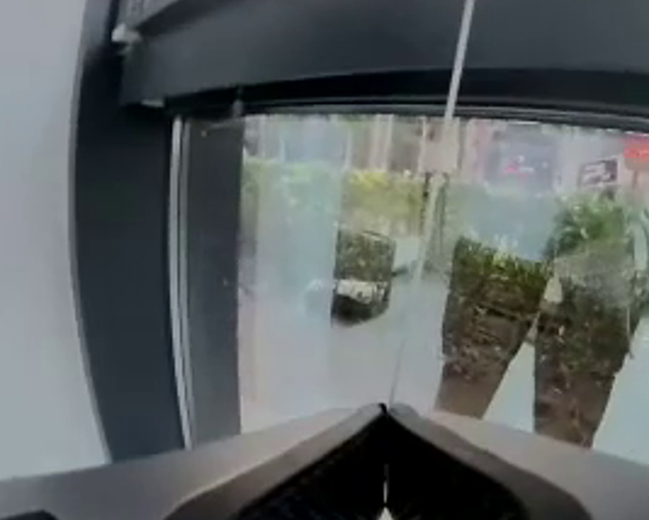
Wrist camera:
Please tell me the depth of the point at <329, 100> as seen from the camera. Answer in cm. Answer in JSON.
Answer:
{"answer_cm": 22.9}
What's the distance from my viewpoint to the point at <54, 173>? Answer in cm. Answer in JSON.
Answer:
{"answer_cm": 38.7}
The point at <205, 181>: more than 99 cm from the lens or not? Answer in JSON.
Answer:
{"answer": false}
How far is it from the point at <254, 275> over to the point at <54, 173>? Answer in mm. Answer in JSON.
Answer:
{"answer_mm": 299}
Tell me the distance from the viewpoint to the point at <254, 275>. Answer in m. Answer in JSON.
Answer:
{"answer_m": 0.563}
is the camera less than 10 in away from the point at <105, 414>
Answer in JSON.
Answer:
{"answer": false}
